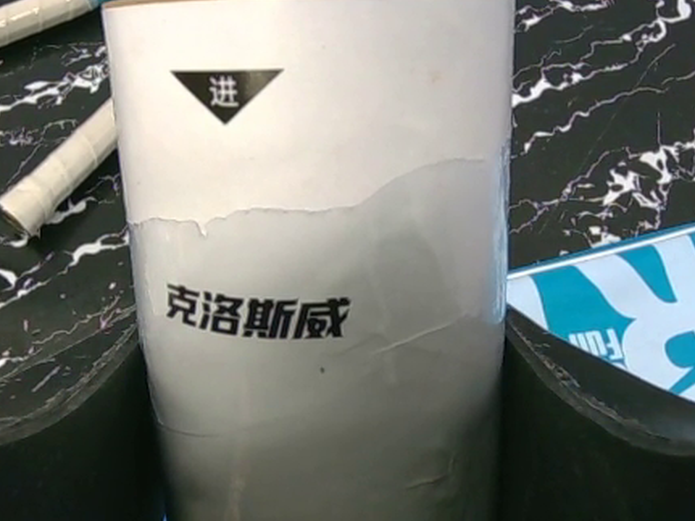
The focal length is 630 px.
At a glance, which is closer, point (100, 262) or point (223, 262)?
point (223, 262)

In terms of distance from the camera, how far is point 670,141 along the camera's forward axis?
0.468 meters

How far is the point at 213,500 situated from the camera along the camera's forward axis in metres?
0.092

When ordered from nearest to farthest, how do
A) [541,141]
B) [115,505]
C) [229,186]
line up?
1. [229,186]
2. [115,505]
3. [541,141]

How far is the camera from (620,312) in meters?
0.391

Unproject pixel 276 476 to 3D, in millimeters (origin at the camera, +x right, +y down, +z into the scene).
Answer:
(-10, 29, 87)

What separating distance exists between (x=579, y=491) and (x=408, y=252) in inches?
1.46

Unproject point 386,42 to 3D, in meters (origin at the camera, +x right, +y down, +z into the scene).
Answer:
(0.004, -0.025, 0.070)

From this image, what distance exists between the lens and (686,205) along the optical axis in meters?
0.444

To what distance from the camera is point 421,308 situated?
8.3cm

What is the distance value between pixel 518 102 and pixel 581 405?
0.428m

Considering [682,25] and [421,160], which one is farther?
[682,25]

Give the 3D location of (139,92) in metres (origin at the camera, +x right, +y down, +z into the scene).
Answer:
(-0.026, -0.021, 0.077)

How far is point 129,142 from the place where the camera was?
83mm

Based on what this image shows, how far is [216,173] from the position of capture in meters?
0.075

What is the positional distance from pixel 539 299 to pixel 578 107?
17.5 centimetres

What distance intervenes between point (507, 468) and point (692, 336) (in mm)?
330

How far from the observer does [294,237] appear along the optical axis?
7.5 cm

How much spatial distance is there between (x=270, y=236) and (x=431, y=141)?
23mm

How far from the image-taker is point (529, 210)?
1.422 ft

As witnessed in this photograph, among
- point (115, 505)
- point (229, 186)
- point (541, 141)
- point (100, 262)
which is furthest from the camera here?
point (541, 141)

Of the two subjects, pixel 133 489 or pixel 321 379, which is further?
pixel 133 489
